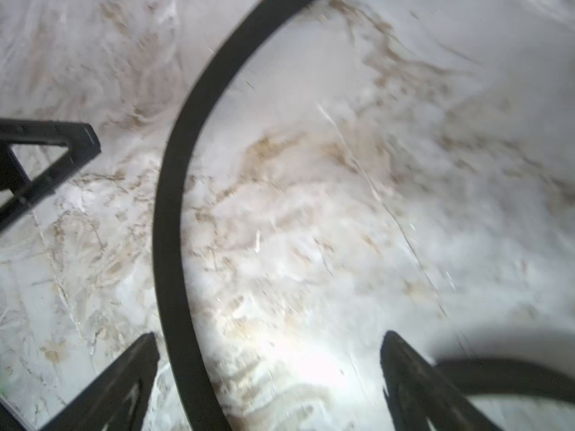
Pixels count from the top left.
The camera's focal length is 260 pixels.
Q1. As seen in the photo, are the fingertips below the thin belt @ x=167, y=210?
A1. yes

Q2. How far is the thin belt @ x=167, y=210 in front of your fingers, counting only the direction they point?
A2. ~156 millimetres

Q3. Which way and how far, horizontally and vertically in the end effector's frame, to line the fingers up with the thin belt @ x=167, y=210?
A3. 101 millimetres to the left, 32 millimetres down

